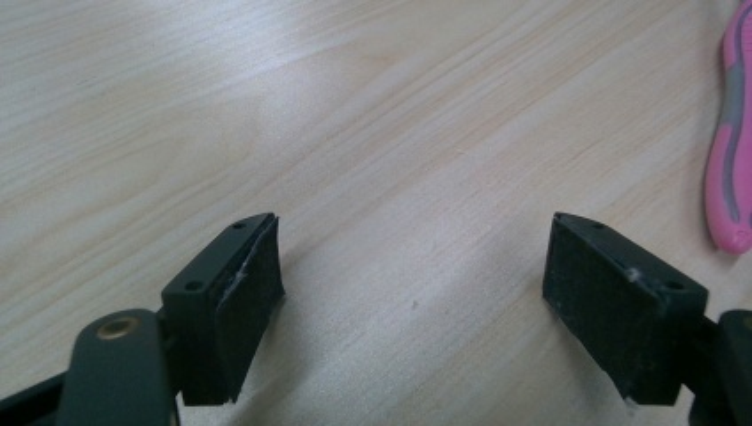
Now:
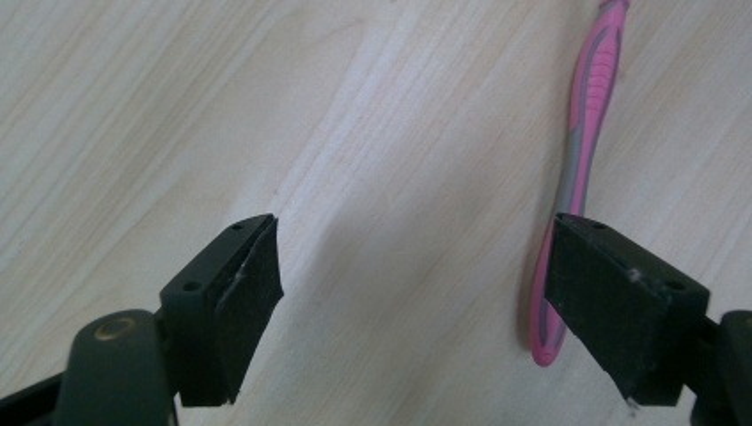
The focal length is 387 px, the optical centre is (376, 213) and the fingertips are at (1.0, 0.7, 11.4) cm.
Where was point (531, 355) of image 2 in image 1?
[711, 249]
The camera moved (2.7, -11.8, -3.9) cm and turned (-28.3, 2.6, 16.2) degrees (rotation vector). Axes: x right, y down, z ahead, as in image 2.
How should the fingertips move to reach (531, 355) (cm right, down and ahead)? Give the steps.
Same point in image 1: (711, 249)
Lens distortion: small
Corrected for the turn = (711, 249) rotated by (28.3, -2.6, -16.2) degrees = (695, -55)
Disparity in y = -55 - 355 = -410 px
Pixels from centre = -55 - 213 = -268 px
Depth = (focal length × move down - pixels from centre × move ahead) / disparity = (387 × (-11.8) - (-268) × (-3.9)) / (-410) = (-4566.6 - 1045.2) / (-410) = -5611.8 / (-410) = 13.7 cm
Right of the camera = (x - centre x) × depth / focal length = (531 - 376) × 13.7 / 387 = 5.5 cm
Down from the camera = (y - centre y) × depth / focal length = (355 - 213) × 13.7 / 387 = 5.0 cm
From the fingertips = (right, down, depth) - fingertips = (5.5, 5.0, 13.7) - (1.0, 0.7, 11.4) = (4.5, 4.3, 2.3) cm
Between the fingers? no
